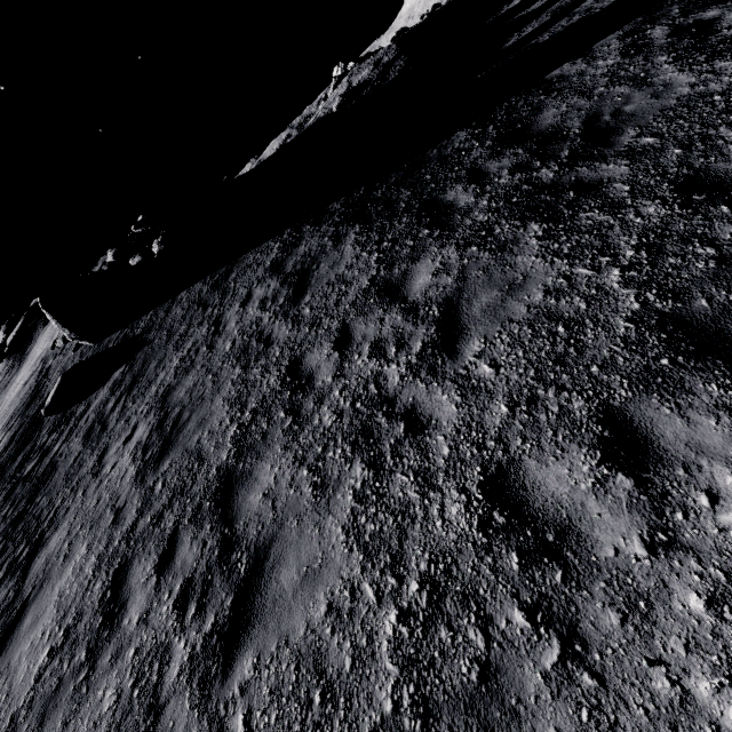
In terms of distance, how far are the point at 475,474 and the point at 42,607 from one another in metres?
7.74

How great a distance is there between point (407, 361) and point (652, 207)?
337cm

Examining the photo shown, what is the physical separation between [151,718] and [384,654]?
2.86 m

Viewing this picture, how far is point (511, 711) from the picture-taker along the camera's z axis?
237cm

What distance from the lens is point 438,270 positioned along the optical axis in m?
5.80

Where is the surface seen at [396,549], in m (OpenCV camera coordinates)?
(0.29, 1.74, 3.47)

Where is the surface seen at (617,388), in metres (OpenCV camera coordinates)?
(2.23, 0.20, 3.25)

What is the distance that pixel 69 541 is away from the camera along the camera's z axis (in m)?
7.09

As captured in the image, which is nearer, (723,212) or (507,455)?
(507,455)

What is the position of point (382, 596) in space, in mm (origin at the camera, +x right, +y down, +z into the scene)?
(148, 2060, 3271)

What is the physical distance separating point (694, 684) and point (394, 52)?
26445 millimetres

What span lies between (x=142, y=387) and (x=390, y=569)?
896 centimetres

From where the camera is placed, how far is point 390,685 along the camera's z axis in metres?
2.83

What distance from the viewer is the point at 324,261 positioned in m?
8.09

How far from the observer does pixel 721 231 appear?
3.62 metres

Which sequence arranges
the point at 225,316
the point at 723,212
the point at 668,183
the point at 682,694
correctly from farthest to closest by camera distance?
the point at 225,316 > the point at 668,183 > the point at 723,212 > the point at 682,694

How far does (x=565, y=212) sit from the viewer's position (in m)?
5.02

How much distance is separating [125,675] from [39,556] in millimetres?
4932

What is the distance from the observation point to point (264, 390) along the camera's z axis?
6.48m

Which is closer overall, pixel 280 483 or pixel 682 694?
pixel 682 694

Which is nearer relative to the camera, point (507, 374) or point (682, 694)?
point (682, 694)

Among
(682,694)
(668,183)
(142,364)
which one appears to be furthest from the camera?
(142,364)

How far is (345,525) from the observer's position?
3941mm
